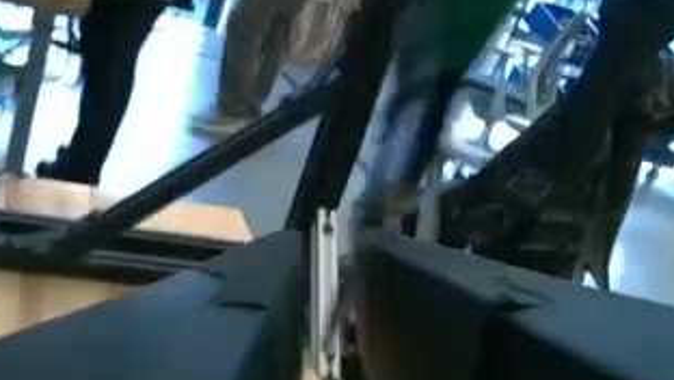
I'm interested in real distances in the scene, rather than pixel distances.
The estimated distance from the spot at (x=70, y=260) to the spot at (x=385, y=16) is 350 millimeters.
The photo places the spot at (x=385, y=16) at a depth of 600 millimeters.
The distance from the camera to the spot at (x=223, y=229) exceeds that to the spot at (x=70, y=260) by 169 millimeters.
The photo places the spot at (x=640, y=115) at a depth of 1562 millimeters.
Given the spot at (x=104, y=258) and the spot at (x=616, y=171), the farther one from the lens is the spot at (x=616, y=171).
